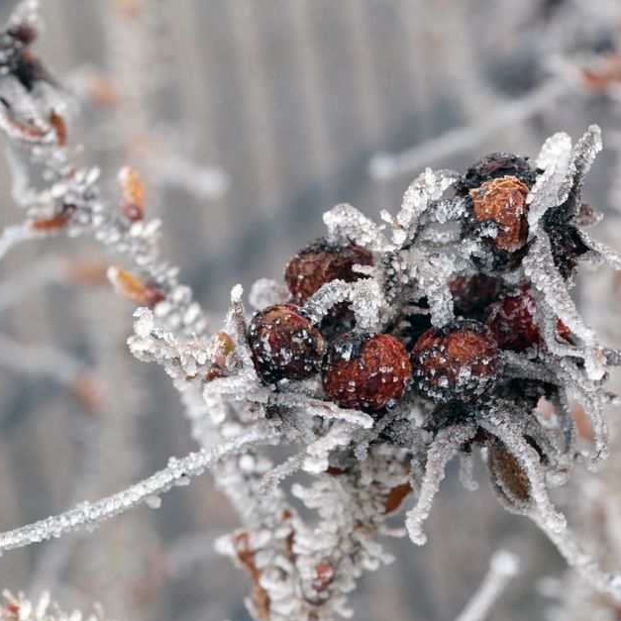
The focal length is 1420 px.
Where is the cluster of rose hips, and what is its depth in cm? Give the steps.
Position in the image: (411, 335)
Edges: (265, 382), (527, 243)
Size in pixels = √((527 − 265)² + (382 − 243)²) = 297 px
Real size ≈ 3.1 cm
Distance = focal length × real size ÷ size in pixels = 1420 × 3.1 ÷ 297 = 14.8 cm
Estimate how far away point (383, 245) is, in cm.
15.0
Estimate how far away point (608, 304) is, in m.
0.237
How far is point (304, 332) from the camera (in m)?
0.144
